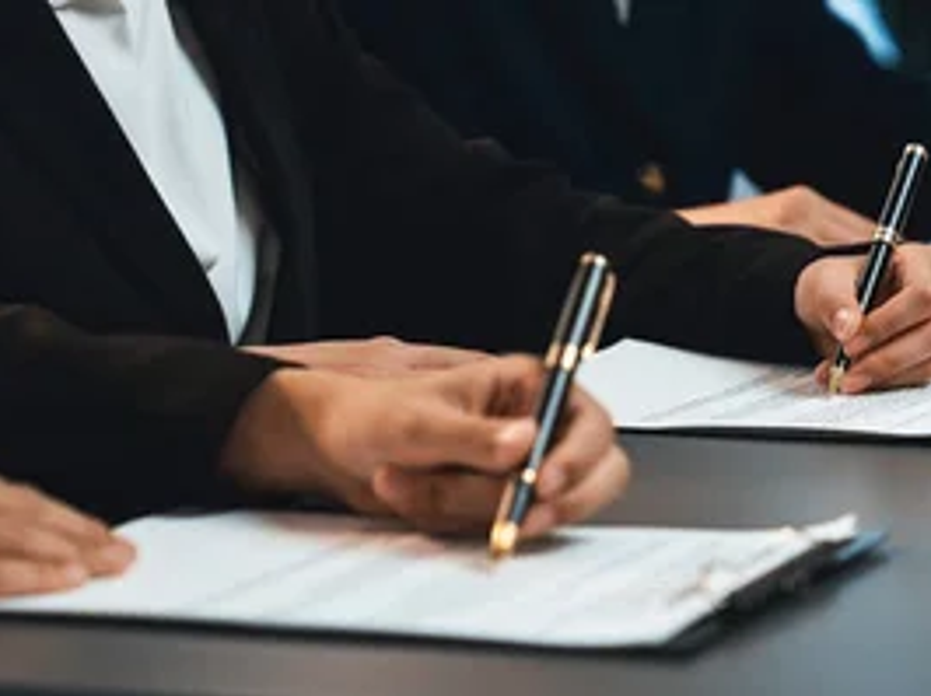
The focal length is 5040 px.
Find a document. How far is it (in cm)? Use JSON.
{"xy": [428, 582], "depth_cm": 200.4}
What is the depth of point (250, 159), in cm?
273.9
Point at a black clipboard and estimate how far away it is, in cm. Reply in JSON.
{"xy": [670, 648], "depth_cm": 188.4}
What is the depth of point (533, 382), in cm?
209.9
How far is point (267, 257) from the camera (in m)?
2.777
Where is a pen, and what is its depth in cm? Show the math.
Position in the image: (554, 389)
Edges: (498, 557), (603, 257)
Apparent size = sqrt((603 - 498)**2 + (557 - 257)**2) = 318 px
Physical size ~ 13.0 cm
Distance from the camera = focal length * physical size / apparent size = 5040 * 13.0 / 318 = 206.0 cm
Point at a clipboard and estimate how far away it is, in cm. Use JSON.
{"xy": [666, 638], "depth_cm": 189.1}
